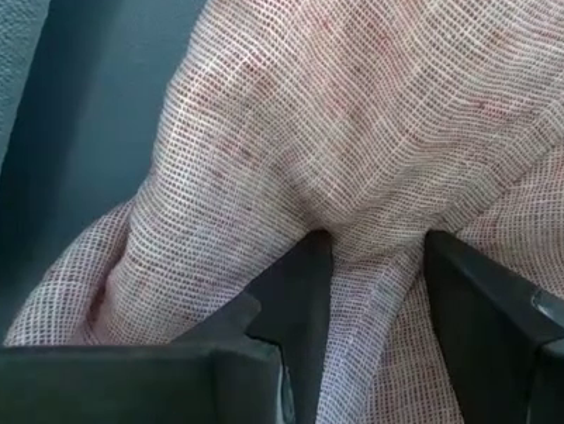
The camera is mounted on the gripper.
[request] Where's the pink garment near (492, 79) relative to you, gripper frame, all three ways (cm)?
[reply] 2.0 centimeters to the right, 4.3 centimeters up and 0.9 centimeters back
